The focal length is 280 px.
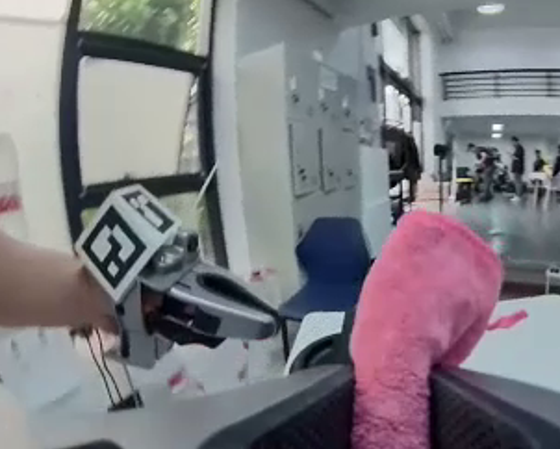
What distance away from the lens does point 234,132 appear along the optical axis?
1.898 metres

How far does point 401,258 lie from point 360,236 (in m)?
1.461

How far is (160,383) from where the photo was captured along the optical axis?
4.129ft

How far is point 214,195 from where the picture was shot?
2.128m

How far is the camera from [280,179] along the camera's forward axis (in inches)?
66.80

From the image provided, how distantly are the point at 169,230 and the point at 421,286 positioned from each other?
24.3cm

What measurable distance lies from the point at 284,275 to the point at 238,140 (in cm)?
92.7

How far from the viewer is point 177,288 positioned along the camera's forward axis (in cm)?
25.6

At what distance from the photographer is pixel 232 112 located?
6.165 feet

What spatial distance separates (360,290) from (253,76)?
4.757 ft

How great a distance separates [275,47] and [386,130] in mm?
2410

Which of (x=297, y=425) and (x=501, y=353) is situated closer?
(x=297, y=425)

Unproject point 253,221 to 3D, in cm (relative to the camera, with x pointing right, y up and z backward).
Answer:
(-17.8, 1.8, -193.0)

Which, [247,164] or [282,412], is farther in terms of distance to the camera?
[247,164]

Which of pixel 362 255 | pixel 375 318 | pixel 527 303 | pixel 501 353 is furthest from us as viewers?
pixel 362 255

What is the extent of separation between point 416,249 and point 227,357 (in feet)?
4.481

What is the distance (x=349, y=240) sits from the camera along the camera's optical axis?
1528 mm

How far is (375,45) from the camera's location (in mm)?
3275

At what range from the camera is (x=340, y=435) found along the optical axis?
0.266ft

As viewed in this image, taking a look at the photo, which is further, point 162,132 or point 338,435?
point 162,132

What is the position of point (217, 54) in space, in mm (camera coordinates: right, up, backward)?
(-505, 1171, -1909)

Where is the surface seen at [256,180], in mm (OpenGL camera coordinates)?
(-151, 273, -1834)

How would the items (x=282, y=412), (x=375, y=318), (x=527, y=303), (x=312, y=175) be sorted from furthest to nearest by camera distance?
1. (x=312, y=175)
2. (x=527, y=303)
3. (x=375, y=318)
4. (x=282, y=412)
